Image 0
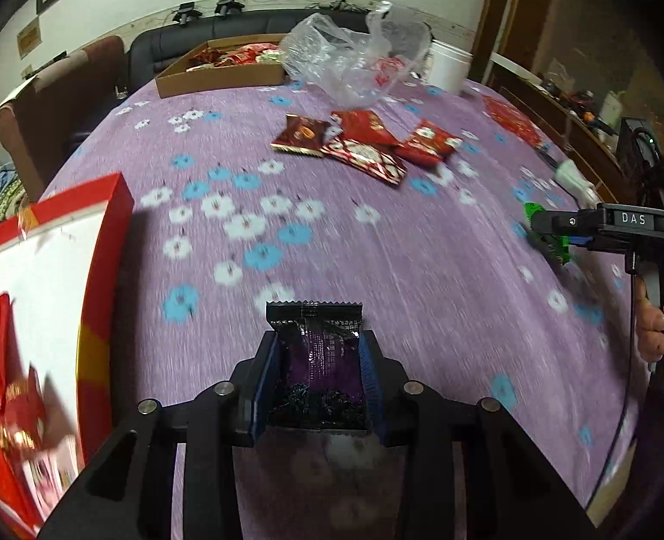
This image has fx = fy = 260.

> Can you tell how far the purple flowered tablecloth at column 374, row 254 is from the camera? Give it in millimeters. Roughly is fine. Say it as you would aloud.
one hundred sixty-five millimetres
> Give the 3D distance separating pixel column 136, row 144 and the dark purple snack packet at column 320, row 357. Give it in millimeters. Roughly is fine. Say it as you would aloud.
two hundred eighty-nine millimetres
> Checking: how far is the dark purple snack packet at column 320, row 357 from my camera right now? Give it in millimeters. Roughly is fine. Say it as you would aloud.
one hundred two millimetres
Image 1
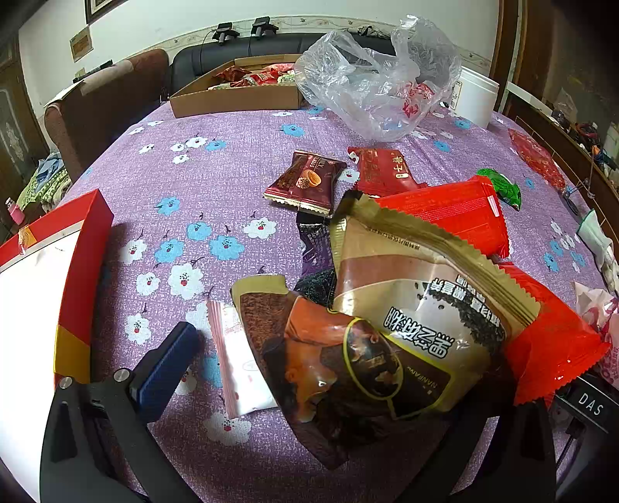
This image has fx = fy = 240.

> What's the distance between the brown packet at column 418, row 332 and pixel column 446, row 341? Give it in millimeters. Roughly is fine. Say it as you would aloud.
ten millimetres
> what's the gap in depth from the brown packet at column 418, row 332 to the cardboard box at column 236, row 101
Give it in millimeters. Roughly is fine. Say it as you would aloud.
two hundred ten millimetres
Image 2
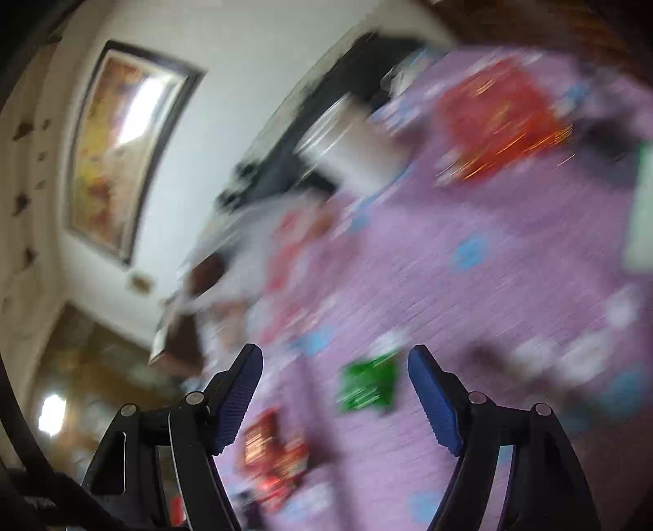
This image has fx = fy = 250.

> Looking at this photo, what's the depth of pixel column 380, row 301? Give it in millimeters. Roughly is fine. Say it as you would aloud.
one hundred ninety-five millimetres
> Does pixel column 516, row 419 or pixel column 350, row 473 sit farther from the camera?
pixel column 350, row 473
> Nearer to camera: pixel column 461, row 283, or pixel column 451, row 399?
pixel column 451, row 399
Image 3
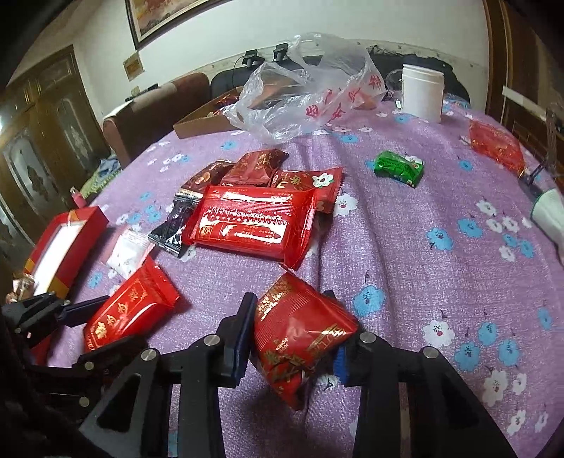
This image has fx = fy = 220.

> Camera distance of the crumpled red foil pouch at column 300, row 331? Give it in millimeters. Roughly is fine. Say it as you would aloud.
eighty-one millimetres
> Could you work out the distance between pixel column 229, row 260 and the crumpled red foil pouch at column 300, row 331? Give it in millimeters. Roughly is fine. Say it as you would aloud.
ninety-seven millimetres
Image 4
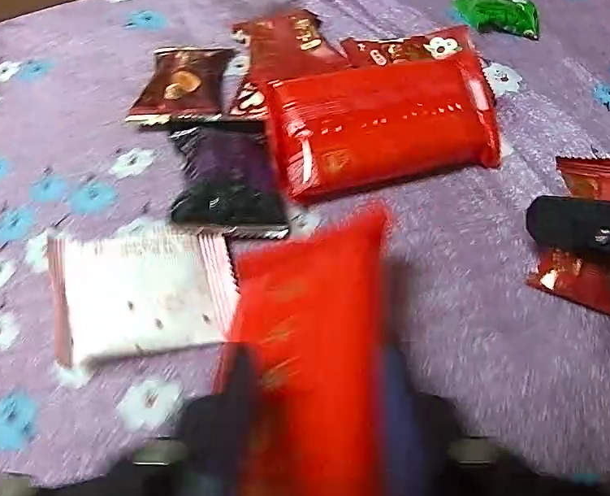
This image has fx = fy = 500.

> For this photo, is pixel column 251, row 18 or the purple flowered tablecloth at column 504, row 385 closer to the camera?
the purple flowered tablecloth at column 504, row 385
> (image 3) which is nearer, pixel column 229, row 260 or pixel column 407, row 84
pixel column 229, row 260
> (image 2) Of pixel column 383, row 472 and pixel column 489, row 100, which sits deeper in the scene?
pixel column 489, row 100
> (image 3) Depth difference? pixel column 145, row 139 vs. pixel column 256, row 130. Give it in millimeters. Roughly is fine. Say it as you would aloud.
eight hundred eleven millimetres
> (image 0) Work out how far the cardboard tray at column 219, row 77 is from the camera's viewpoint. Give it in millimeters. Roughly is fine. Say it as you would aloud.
two hundred eighty-two millimetres
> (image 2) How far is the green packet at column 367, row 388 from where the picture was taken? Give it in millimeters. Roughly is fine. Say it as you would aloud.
one hundred fifty-three millimetres
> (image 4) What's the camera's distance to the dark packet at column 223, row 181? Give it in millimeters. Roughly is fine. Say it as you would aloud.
one hundred ninety-seven millimetres
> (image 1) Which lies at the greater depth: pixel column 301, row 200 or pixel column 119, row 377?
pixel column 301, row 200
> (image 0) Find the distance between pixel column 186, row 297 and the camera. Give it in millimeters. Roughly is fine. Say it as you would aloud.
one hundred thirty-two millimetres
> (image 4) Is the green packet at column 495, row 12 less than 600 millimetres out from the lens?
yes
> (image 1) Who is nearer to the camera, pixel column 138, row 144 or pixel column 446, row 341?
pixel column 446, row 341
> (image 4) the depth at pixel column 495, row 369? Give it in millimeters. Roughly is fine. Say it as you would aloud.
one hundred sixty millimetres
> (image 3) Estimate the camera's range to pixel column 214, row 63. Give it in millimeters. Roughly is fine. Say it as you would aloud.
one thousand two hundred eighty-two millimetres
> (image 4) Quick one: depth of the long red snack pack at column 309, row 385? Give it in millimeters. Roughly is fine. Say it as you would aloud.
one hundred eighteen millimetres
